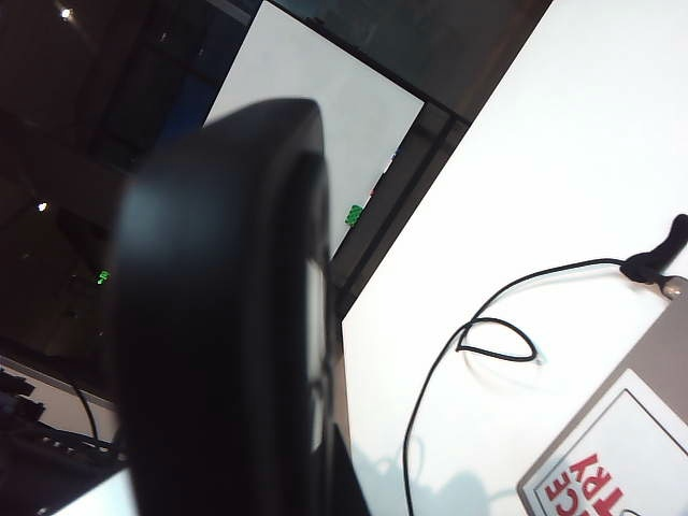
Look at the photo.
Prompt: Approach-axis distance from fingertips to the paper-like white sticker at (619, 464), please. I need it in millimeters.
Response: I'd say 88 mm.

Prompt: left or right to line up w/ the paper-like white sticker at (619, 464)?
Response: The paper-like white sticker at (619, 464)? right.

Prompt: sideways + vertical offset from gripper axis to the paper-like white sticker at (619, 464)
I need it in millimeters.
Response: You'd move 135 mm right and 125 mm down.

